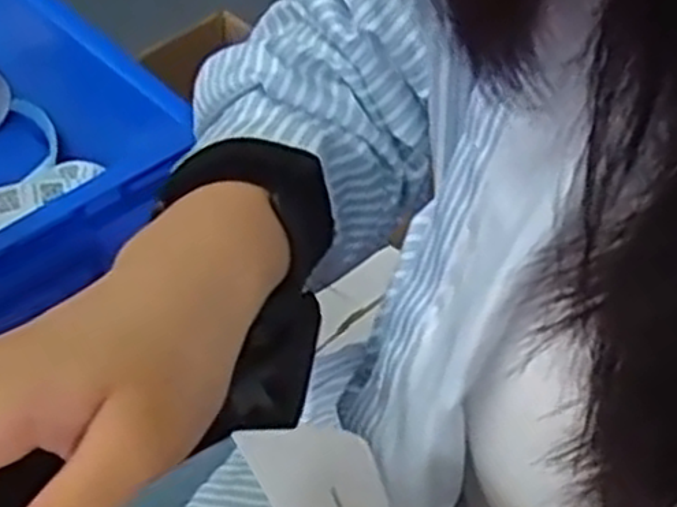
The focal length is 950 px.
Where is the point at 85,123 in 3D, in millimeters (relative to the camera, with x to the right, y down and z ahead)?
(-197, -100, 742)

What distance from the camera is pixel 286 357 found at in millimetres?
311

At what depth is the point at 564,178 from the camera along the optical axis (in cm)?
20.1

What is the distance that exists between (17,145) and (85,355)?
634 millimetres

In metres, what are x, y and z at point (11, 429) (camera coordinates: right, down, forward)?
(-0.074, 0.039, 0.205)

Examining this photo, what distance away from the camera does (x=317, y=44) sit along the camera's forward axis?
0.364 metres

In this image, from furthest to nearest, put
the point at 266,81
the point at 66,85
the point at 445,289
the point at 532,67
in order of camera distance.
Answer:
the point at 66,85 > the point at 266,81 > the point at 445,289 > the point at 532,67

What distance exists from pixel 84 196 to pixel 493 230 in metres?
0.382

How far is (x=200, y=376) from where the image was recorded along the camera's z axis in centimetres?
23.8

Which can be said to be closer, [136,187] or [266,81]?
[266,81]

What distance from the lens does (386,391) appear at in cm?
28.6

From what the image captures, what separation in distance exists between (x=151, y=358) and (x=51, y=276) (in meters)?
0.367

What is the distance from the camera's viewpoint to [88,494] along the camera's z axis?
0.207 m

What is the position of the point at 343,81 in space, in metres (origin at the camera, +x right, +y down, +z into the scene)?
(0.001, -0.060, 0.350)

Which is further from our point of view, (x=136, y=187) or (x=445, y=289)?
(x=136, y=187)

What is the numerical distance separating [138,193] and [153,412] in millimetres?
388

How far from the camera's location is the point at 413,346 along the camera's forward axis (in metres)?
0.271

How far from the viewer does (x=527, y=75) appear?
0.211 m

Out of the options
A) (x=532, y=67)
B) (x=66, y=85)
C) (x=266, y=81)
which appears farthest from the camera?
(x=66, y=85)

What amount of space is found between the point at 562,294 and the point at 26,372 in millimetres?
120

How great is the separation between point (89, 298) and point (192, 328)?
0.030 m

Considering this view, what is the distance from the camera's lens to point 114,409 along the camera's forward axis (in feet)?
0.703
